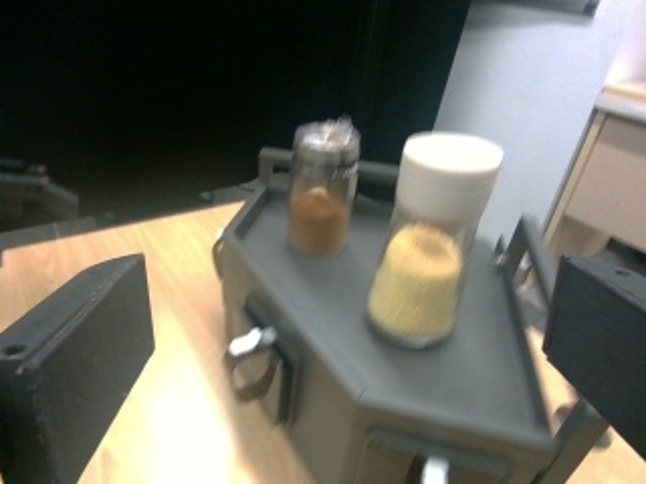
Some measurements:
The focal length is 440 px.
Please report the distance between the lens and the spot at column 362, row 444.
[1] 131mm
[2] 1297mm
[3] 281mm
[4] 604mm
[3] 281mm
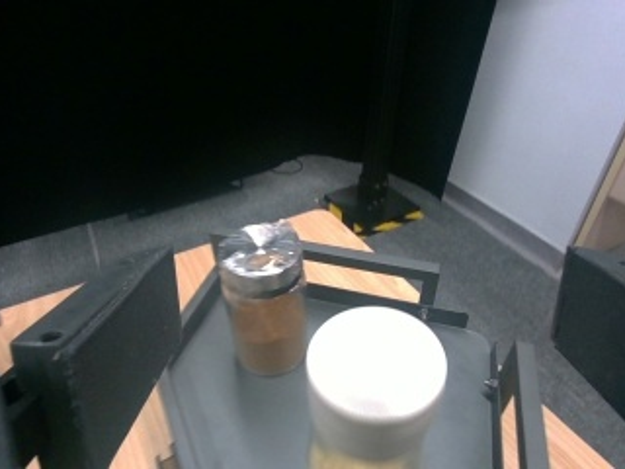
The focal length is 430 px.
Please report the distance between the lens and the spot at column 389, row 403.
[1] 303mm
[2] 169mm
[2] 169mm
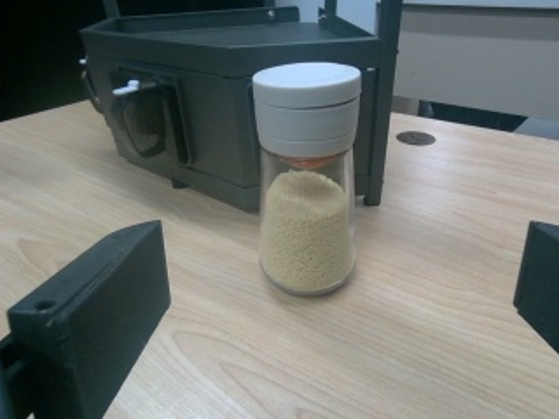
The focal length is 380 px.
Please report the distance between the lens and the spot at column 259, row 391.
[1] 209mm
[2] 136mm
[1] 209mm
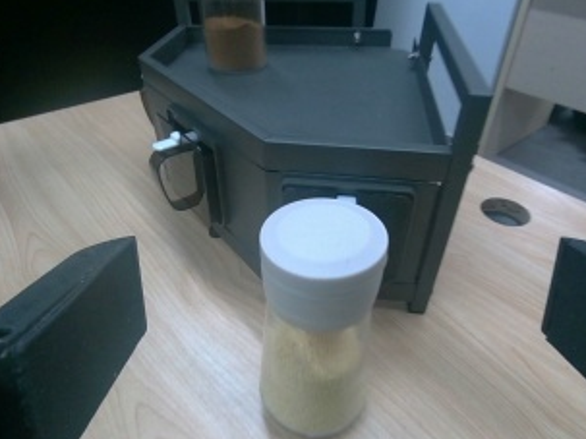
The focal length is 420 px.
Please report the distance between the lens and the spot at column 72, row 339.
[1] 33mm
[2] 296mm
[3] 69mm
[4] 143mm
[3] 69mm
